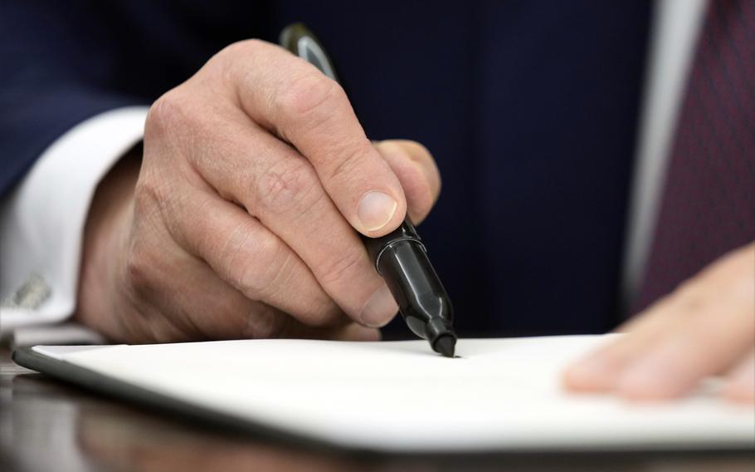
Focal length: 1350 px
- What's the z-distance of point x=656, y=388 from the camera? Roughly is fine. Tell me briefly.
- Point x=656, y=388 lies at roughly 0.30 m from the camera.
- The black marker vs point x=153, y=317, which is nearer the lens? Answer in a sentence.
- Comparing the black marker and point x=153, y=317, the smaller distance from the camera belongs to the black marker.
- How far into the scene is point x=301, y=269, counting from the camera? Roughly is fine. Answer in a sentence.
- Relative to the camera, point x=301, y=269 sits at a depth of 0.43 m.
